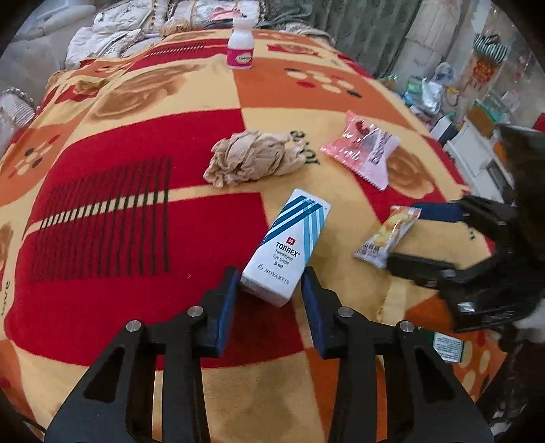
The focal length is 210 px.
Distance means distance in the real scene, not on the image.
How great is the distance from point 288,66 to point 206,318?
17.74 inches

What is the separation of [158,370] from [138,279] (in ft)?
0.202

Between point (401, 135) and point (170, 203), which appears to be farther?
point (401, 135)

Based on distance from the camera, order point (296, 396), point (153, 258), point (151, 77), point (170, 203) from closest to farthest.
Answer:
1. point (296, 396)
2. point (153, 258)
3. point (170, 203)
4. point (151, 77)

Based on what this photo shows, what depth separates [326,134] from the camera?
0.226m

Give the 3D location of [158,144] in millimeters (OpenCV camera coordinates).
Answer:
(-112, -79, 180)

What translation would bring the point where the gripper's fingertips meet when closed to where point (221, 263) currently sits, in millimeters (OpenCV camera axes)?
(-32, -8, 3)

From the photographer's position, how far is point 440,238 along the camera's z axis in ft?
0.592

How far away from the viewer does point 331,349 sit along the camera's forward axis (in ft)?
0.213

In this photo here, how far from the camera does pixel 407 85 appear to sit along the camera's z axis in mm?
1423

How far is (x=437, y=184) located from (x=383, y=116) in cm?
15.1

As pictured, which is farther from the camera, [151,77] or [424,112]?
[424,112]

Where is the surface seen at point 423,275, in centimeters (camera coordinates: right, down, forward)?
(9.5, 3.2, 10.2)

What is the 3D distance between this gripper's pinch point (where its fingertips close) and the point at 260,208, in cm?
5.5

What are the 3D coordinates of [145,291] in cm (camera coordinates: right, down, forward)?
(-8.1, 4.4, 11.4)

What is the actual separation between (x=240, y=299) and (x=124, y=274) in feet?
0.272

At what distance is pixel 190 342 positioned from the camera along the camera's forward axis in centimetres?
6.1

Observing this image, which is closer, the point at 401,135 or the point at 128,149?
the point at 128,149

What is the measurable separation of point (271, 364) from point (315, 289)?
0.192ft

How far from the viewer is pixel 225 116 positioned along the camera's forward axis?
0.706ft

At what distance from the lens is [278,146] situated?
15.2cm

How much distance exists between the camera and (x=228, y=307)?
86 mm

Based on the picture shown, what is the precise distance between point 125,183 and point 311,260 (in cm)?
17.0

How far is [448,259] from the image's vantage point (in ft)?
0.551

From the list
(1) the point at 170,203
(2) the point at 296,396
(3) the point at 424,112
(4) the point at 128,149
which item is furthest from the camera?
(3) the point at 424,112

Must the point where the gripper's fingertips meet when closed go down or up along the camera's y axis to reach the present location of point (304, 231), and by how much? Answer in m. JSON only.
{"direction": "up", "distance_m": 0.030}

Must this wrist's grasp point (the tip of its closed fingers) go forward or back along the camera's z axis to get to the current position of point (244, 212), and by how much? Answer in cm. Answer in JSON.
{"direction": "forward", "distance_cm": 2.5}
